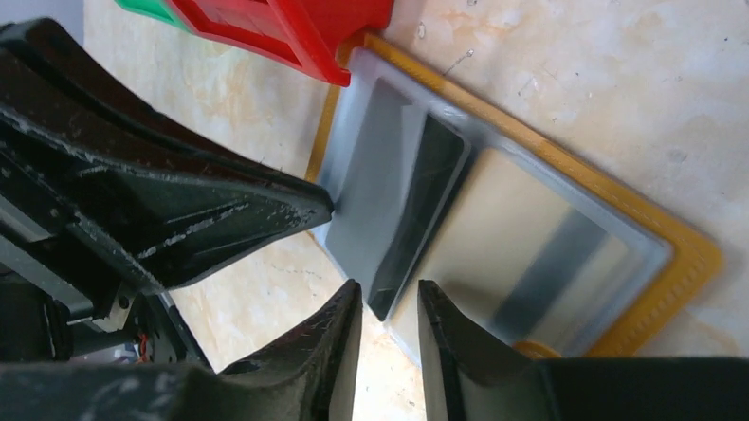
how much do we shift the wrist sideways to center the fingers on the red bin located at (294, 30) Left 32 mm.
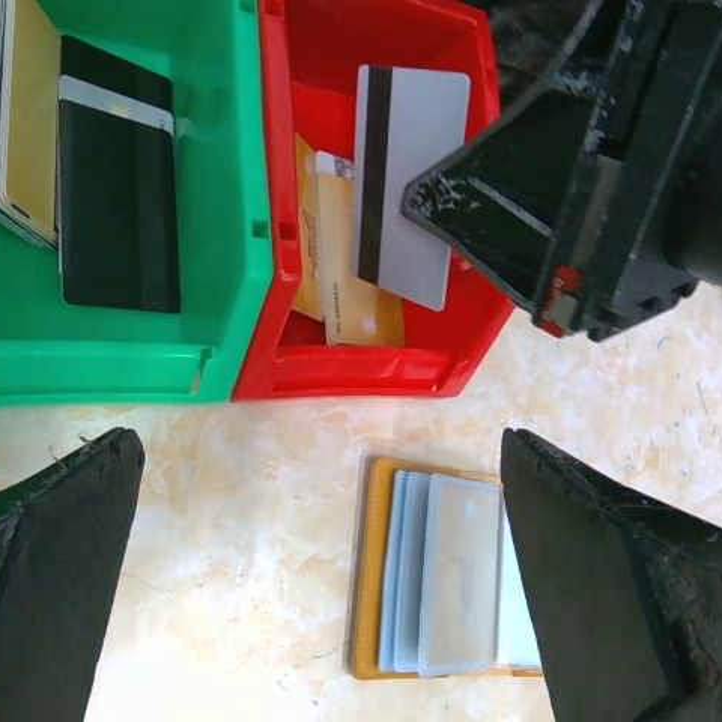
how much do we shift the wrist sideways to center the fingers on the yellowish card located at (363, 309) Right 21 mm.
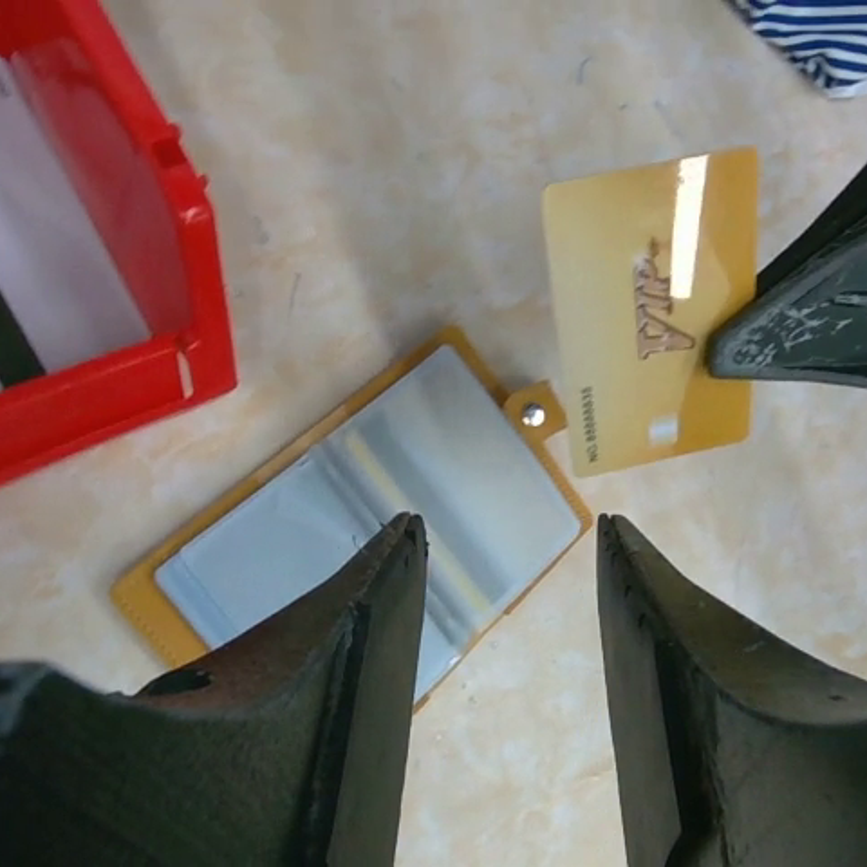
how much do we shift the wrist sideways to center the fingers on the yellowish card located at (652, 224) Right 35 mm.
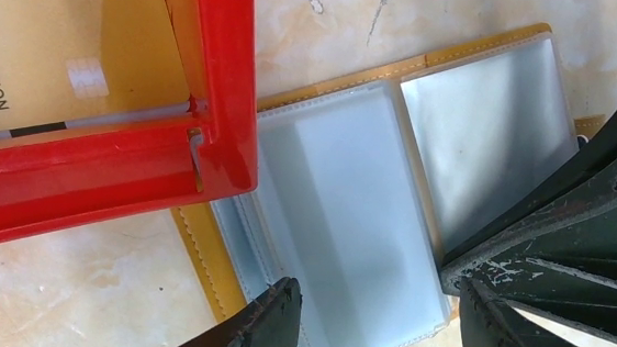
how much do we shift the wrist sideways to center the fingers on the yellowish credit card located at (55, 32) Left 89 mm.
